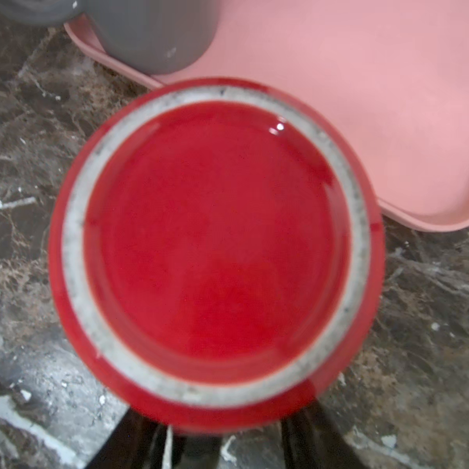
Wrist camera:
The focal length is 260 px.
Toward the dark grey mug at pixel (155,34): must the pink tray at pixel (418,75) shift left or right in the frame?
left

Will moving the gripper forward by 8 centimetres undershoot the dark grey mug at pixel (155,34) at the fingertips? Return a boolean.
true

